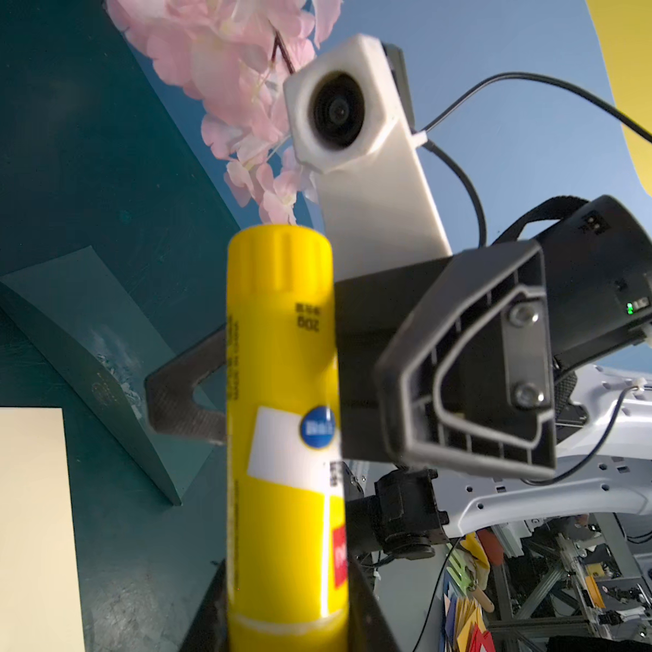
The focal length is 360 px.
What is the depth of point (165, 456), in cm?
32.1
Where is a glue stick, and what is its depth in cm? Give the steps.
Location: (279, 317)
Endpoints: (225, 437), (339, 437)
Apparent size = 339 - 225 = 114 px
Physical size ≈ 2.4 cm
Depth = focal length · physical size / apparent size = 360 · 2.4 / 114 = 7.6 cm
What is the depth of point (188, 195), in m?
0.509
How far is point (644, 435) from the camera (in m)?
0.285
